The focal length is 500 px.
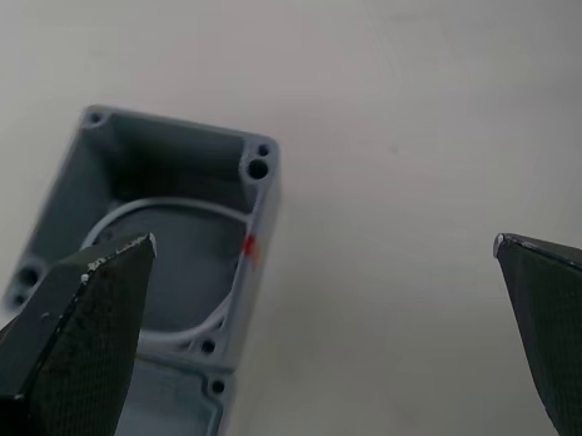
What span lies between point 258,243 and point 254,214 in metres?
0.011

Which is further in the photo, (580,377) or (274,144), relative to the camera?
(274,144)

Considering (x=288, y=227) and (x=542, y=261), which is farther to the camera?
(x=288, y=227)

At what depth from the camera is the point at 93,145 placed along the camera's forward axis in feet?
0.611

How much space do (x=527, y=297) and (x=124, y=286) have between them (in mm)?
72

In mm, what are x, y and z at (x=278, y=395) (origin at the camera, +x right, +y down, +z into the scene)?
(-4, 62, 173)

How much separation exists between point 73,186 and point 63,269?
12.0cm

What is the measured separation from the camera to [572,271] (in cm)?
7.7

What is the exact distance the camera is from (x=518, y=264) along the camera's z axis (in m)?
0.094

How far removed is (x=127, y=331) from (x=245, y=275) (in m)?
0.083

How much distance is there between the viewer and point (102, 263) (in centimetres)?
7.6

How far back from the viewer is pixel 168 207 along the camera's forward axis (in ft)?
0.671

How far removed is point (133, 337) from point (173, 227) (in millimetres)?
118

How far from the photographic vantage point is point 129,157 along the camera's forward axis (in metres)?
0.200

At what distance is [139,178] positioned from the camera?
208 mm

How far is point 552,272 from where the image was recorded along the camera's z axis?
0.082 m

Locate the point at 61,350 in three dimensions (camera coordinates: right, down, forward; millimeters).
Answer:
(-29, 17, 62)

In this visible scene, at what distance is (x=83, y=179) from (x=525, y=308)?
0.158 meters

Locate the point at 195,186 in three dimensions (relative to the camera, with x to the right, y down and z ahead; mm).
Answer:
(-40, -14, 207)

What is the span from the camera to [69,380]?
0.063m

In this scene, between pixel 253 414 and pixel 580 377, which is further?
pixel 253 414
